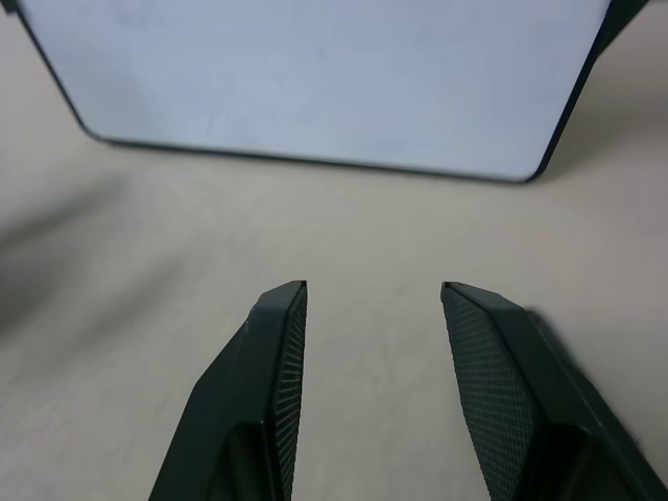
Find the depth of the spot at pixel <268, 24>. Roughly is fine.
Approximately 0.19 metres.
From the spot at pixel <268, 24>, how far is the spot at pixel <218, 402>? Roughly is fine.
Approximately 0.18 metres.
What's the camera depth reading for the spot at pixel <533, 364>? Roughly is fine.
Approximately 0.06 metres.
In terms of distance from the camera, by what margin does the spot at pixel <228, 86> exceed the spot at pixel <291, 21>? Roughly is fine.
Approximately 0.03 metres.
